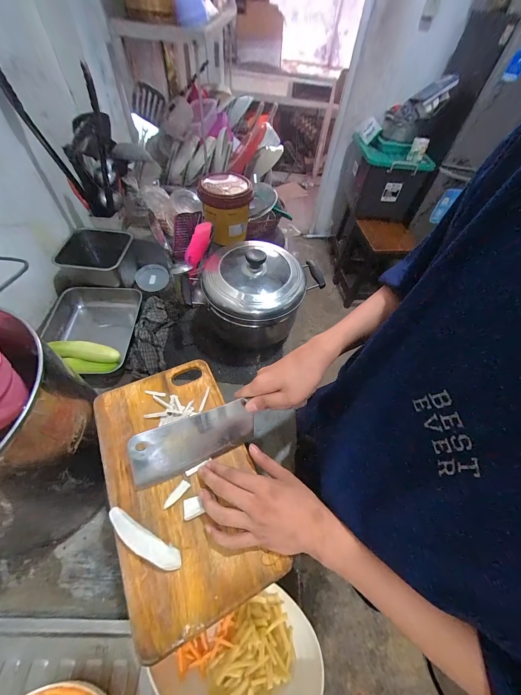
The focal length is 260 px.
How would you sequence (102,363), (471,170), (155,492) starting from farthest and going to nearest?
(471,170) > (102,363) > (155,492)

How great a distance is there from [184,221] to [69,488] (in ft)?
1.788

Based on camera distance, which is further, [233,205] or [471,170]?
[471,170]

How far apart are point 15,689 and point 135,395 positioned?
0.395 meters

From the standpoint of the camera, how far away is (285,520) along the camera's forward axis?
294mm

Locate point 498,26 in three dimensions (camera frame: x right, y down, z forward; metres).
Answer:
(1.091, -1.472, 1.208)

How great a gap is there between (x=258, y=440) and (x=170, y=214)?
0.632 meters

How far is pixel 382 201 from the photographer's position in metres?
1.581

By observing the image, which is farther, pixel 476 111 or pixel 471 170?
pixel 471 170

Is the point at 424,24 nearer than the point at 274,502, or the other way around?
the point at 274,502

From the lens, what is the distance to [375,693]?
901 millimetres

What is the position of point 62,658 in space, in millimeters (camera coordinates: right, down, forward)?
(-270, 423, 360)

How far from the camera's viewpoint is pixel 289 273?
60.4 cm

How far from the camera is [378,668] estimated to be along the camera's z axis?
0.933 metres

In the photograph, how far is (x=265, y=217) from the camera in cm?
80.0

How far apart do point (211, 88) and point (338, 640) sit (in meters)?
2.558

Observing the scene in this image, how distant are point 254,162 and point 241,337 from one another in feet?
2.725

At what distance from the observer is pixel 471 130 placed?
1.304m

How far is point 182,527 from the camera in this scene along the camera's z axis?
0.322 metres

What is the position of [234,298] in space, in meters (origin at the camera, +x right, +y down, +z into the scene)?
(-0.051, -0.097, 0.524)

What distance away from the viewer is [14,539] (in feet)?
1.155

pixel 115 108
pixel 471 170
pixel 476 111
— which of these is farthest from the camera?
pixel 471 170

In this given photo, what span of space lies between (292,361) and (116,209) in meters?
0.703
